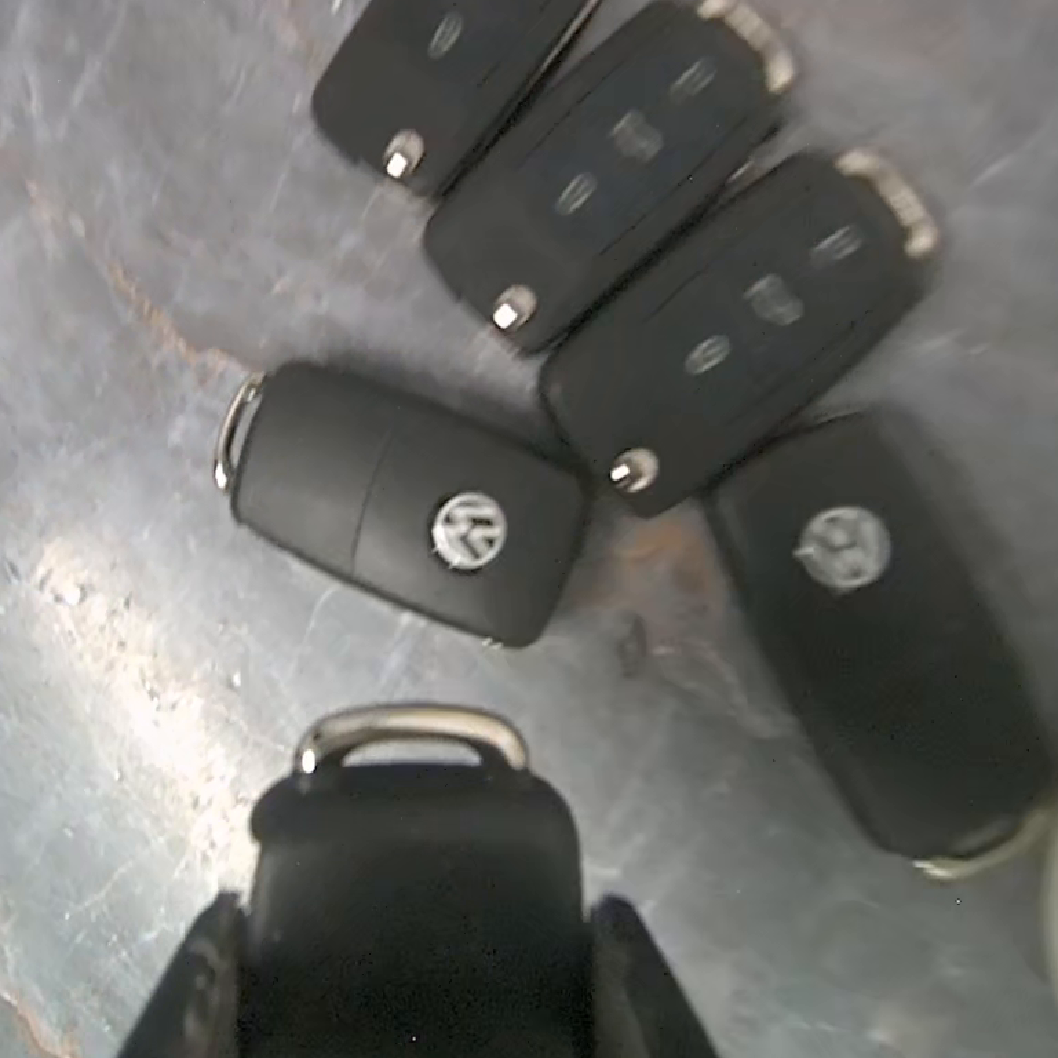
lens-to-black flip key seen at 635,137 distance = 15.9 cm
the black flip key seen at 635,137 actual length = 7.2 cm
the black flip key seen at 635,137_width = 3.3 cm
